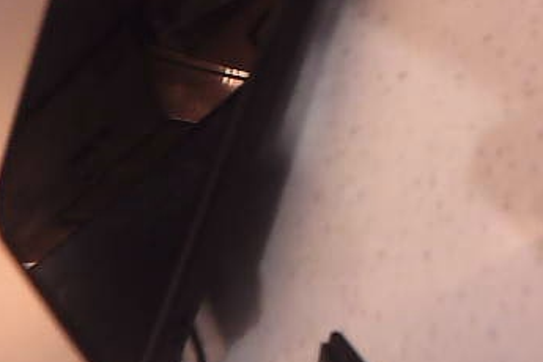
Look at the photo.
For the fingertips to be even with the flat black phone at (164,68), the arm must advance 8.6 cm.
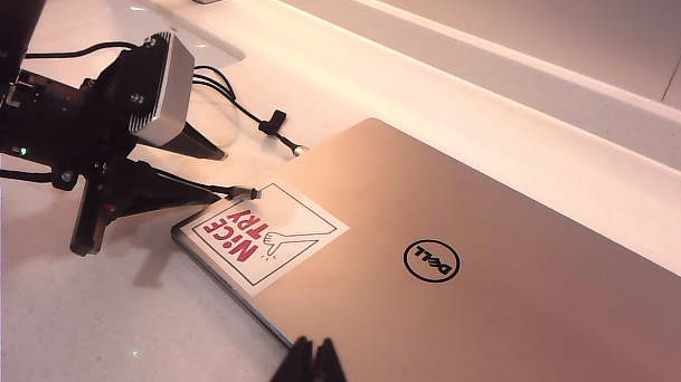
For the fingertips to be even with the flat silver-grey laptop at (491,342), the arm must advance 14.9 cm.
